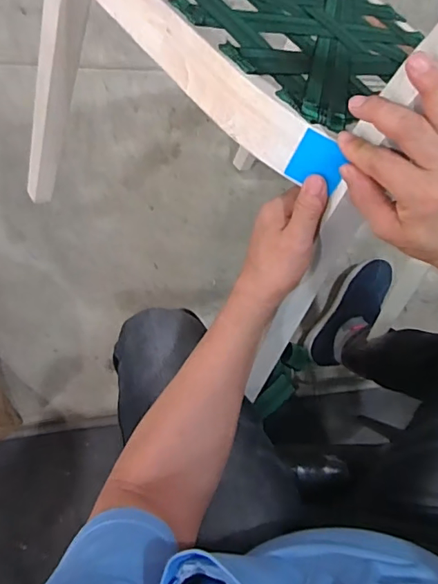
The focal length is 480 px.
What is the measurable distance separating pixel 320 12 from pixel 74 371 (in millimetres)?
832

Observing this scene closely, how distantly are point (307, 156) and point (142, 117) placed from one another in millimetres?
822

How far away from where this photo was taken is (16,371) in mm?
1036

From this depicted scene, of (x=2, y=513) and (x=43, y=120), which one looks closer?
(x=43, y=120)

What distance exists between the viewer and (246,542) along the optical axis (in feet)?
1.632

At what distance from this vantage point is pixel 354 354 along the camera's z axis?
92.2cm

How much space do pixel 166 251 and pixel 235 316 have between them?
673 mm

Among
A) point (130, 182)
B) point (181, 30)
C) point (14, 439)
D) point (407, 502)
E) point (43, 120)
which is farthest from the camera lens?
point (130, 182)

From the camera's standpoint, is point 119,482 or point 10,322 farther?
point 10,322

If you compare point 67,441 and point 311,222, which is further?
point 67,441

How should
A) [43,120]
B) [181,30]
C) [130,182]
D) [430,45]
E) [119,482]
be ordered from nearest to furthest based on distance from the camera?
[430,45]
[119,482]
[181,30]
[43,120]
[130,182]

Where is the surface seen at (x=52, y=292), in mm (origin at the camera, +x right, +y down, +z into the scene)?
(-378, 2, 1085)

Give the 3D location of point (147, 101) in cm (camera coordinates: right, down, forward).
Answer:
(-17.4, -46.4, 116.2)

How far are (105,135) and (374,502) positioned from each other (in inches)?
36.73

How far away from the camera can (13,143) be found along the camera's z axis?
1.089 m

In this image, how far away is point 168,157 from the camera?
45.05 inches

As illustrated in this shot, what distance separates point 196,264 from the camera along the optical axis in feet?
3.704

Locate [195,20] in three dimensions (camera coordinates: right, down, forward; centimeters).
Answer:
(-2.2, -26.2, 46.1)

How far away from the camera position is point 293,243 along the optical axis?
0.438m

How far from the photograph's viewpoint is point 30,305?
42.18 inches

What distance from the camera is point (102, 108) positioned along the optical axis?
1.128 meters

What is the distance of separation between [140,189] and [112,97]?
236 mm

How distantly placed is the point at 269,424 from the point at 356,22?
27.29 inches
